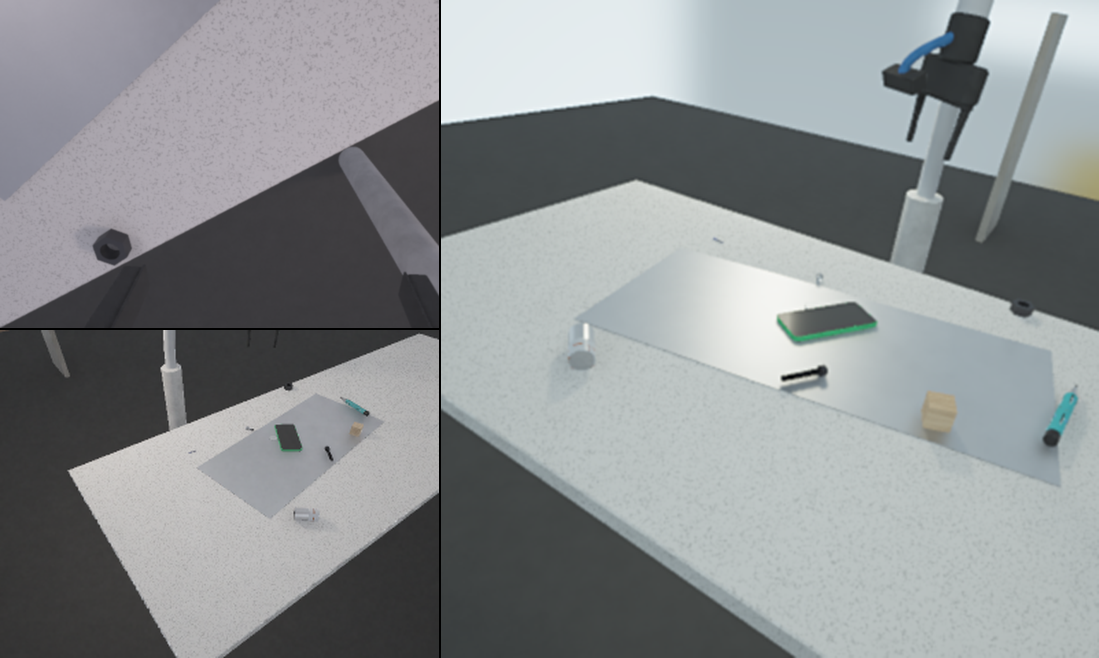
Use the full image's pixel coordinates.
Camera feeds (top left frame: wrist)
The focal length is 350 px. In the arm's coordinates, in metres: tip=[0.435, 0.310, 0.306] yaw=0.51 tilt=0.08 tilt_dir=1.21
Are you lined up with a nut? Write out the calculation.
Nut: at (110, 253)
Spot straight below the gripper: (262, 109)
Gap right in the picture: about -0.165 m
Gap up in the picture: about -0.156 m
Picture right, in the arm's axes = (cos(yaw), sin(yaw)) = (cos(0.51), sin(0.51)) = (0.873, 0.488)
Picture up, in the arm's axes = (-sin(yaw), cos(yaw)) = (-0.488, 0.873)
Move = gap right * picture right + gap up * picture up = -0.165 * (0.873, 0.488) + (-0.156) * (-0.488, 0.873) = (-0.068, -0.217) m
Target = tip + move = (0.435, 0.310) + (-0.068, -0.217) = (0.367, 0.093) m
Length of the move = sqrt((-0.068)^2 + (-0.217)^2) = 0.227 m
Lined up (within 0.02 m)? 0.227 >= 0.02, so no
